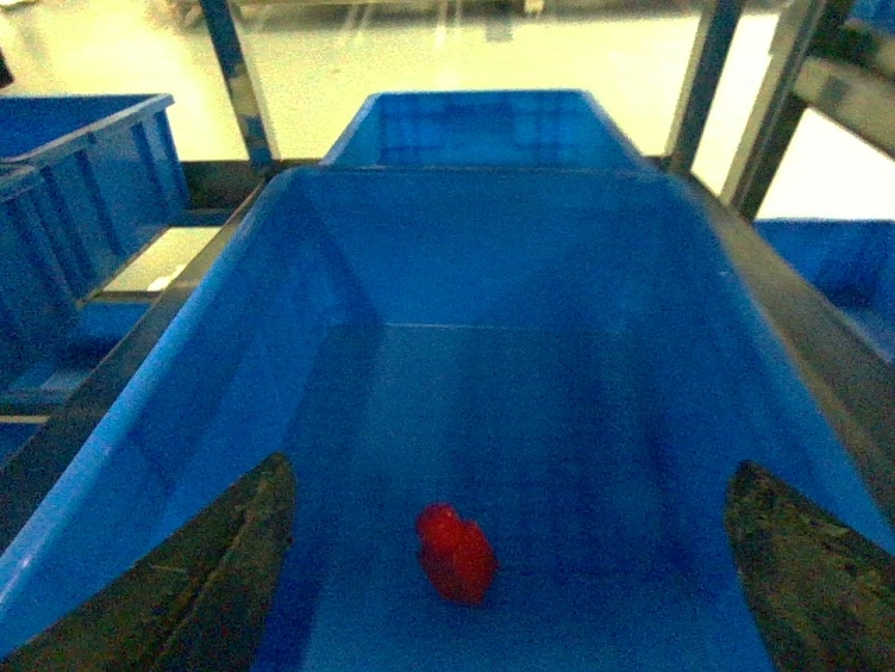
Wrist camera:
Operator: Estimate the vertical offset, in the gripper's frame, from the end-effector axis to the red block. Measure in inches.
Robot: down: 7.4
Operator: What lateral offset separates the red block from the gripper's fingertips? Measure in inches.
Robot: left: 0.3
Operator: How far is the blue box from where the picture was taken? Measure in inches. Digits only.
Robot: 12.6
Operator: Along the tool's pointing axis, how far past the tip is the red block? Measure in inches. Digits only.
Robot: 5.5
